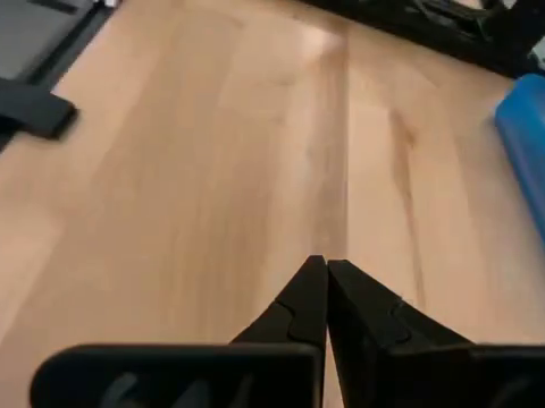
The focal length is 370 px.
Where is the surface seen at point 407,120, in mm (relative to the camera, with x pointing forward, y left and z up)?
(286, -107, 66)

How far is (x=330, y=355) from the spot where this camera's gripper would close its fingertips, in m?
0.080

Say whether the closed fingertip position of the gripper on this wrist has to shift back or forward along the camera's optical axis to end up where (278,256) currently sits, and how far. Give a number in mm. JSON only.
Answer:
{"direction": "forward", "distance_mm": 82}

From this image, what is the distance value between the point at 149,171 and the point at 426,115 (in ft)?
0.741

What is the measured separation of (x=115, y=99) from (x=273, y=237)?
12.6cm

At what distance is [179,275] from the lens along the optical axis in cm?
17.2

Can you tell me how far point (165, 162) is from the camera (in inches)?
8.05

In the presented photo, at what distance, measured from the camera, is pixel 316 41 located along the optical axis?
0.317m

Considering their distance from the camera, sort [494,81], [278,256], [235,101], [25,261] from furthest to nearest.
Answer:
[494,81]
[235,101]
[278,256]
[25,261]

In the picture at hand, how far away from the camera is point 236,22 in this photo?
29.9 cm

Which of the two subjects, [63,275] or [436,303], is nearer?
[63,275]

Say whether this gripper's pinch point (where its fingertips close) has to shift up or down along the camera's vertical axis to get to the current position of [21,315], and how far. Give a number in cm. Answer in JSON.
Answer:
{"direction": "down", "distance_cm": 2.5}

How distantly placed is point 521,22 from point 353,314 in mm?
405

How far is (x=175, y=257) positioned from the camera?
176mm

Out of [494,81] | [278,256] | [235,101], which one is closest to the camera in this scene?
[278,256]

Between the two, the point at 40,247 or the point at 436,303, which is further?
the point at 436,303

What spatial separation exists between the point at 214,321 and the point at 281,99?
163 mm

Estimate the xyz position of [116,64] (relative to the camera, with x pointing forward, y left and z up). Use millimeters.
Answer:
(237, 99, 90)

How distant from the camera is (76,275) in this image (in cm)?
16.0

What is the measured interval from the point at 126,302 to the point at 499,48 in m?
0.411

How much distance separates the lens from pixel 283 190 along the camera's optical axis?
215mm

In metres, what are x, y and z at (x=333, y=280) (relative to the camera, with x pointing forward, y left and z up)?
(0.086, -0.015, -0.018)

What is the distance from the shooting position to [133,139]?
8.18 inches

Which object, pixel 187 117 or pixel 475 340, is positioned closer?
pixel 475 340

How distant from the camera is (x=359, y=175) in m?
0.238

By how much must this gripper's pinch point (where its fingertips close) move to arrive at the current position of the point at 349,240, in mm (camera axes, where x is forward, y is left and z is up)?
(99, -28, -2)

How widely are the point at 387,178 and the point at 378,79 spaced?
0.111m
